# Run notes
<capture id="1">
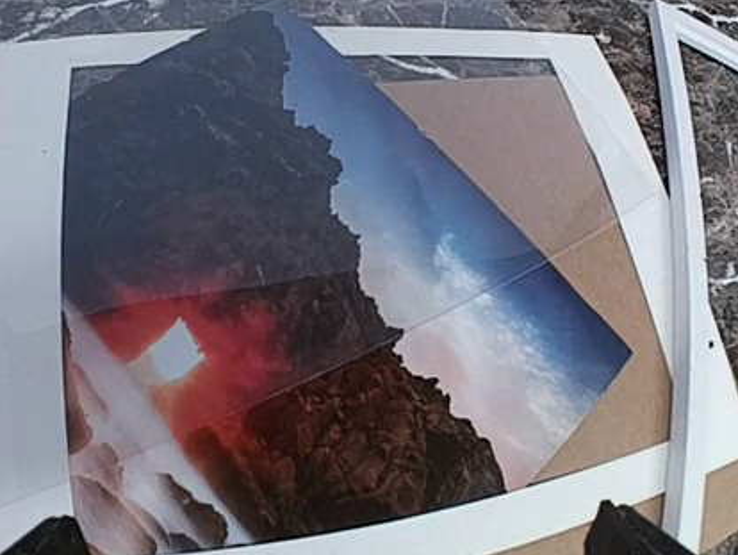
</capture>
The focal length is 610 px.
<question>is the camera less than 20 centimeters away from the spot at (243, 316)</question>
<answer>no</answer>
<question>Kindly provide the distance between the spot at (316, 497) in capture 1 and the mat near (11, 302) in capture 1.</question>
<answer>16.1 centimeters</answer>
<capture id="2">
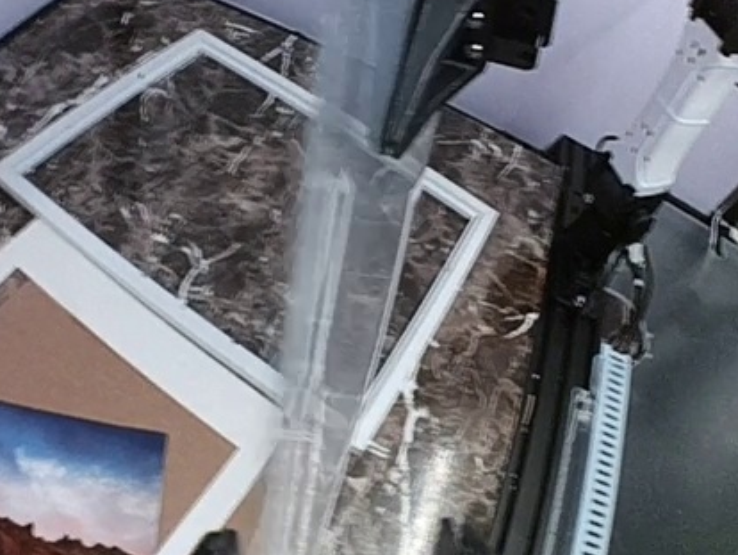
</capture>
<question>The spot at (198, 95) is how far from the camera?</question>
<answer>66.7 centimeters</answer>
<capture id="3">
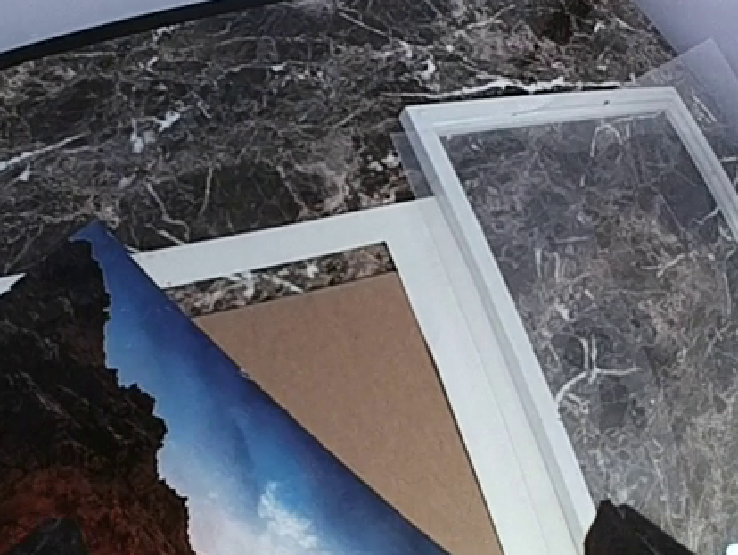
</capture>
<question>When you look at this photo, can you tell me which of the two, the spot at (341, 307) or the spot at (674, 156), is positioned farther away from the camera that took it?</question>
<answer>the spot at (674, 156)</answer>
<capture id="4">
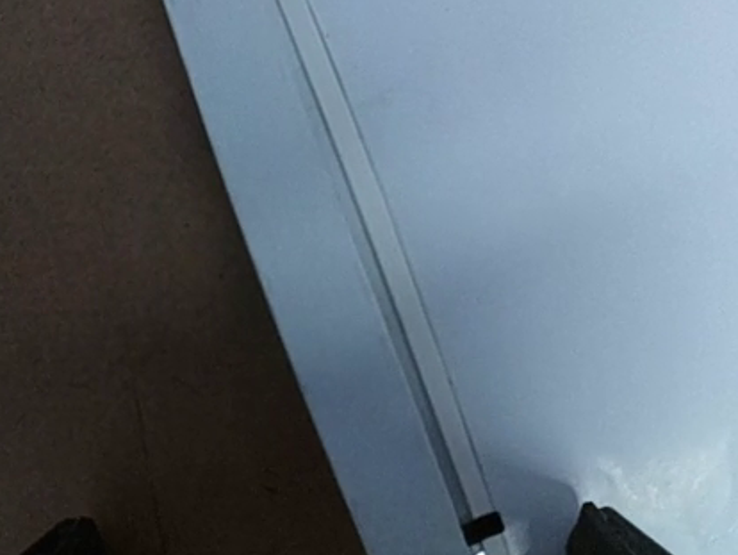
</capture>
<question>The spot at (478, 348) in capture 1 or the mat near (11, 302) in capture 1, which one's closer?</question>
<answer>the mat near (11, 302) in capture 1</answer>
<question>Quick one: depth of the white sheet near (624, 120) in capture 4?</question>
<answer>10.8 centimeters</answer>
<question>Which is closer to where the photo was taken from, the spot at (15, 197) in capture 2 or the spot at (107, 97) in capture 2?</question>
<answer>the spot at (15, 197) in capture 2</answer>
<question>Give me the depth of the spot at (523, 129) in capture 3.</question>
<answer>48.9 centimeters</answer>
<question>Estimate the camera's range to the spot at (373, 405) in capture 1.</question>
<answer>26.8 centimeters</answer>
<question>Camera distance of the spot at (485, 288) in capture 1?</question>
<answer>30.5 centimeters</answer>
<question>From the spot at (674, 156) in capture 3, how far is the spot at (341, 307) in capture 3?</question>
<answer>38.9 centimeters</answer>
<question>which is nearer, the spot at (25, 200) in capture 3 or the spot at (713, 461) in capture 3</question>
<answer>the spot at (25, 200) in capture 3</answer>
